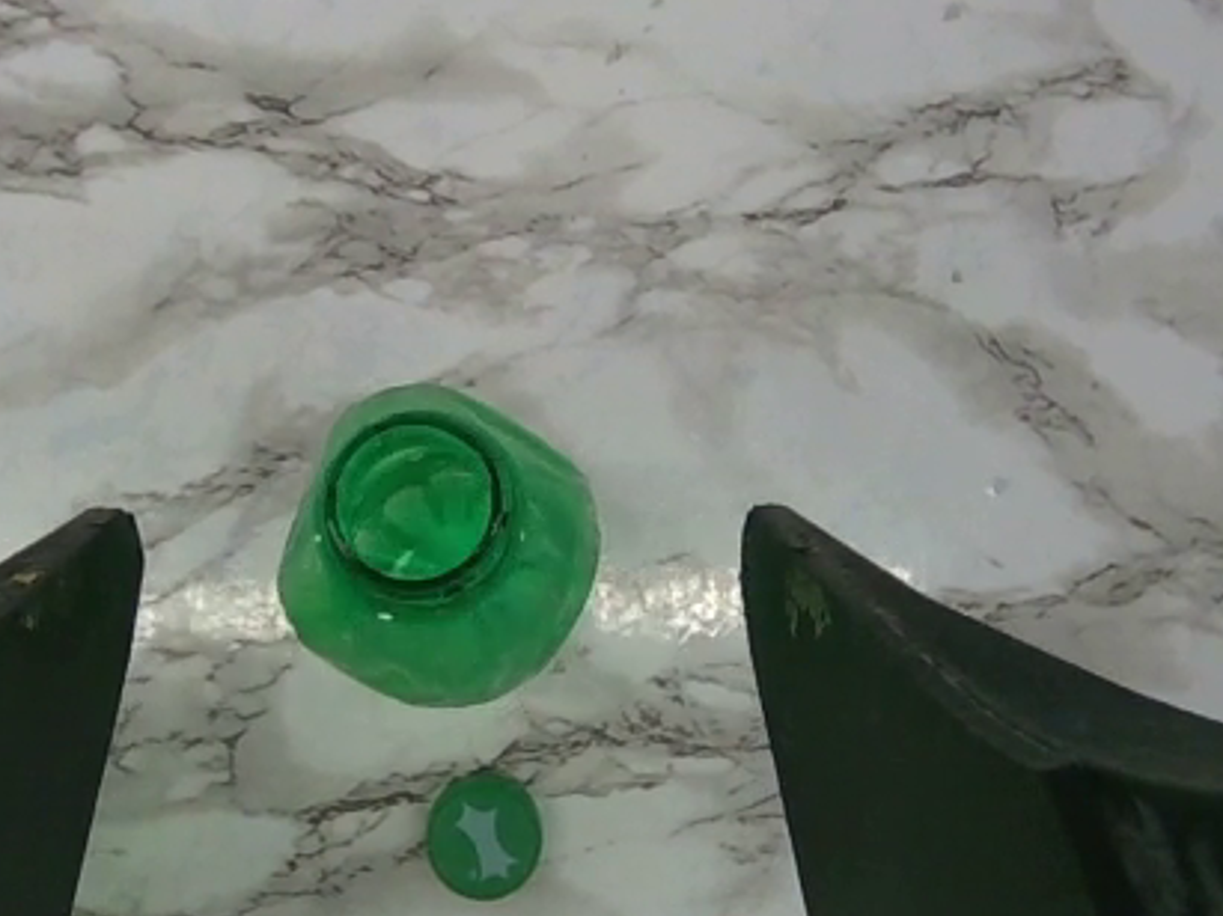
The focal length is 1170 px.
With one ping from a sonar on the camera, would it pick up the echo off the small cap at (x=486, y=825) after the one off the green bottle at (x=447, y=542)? yes
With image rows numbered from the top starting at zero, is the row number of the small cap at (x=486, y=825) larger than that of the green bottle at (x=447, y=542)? yes
